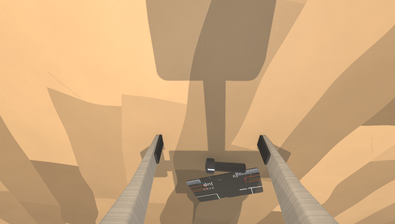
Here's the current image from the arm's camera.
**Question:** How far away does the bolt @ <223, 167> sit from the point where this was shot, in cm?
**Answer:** About 15.9 centimetres.

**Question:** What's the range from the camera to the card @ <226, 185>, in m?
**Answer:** Roughly 0.196 metres from the viewpoint.

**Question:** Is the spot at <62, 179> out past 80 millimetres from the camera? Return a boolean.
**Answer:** True

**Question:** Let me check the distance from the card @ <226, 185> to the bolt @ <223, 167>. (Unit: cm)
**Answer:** About 5.2 centimetres.

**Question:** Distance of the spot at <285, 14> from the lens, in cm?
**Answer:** Somewhere near 9.1 centimetres.

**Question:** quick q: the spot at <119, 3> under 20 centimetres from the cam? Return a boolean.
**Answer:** True

